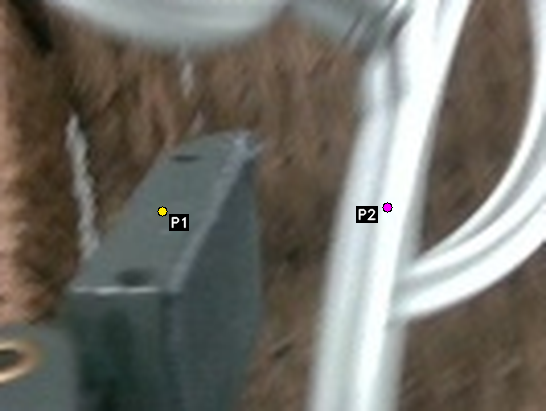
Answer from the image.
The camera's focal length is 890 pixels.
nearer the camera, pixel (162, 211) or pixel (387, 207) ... pixel (162, 211)
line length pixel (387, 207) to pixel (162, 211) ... 0.091 m
